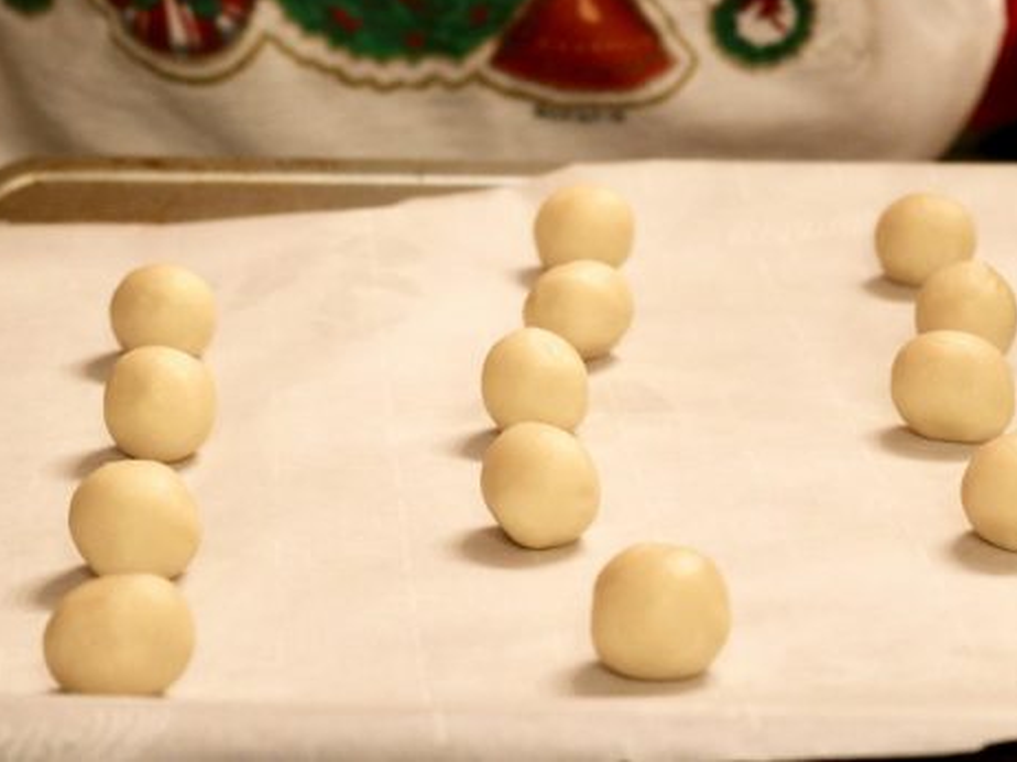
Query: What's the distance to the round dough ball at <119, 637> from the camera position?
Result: Estimated at 29.6 inches.
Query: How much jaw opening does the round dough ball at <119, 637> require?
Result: Just about 1.4 inches.
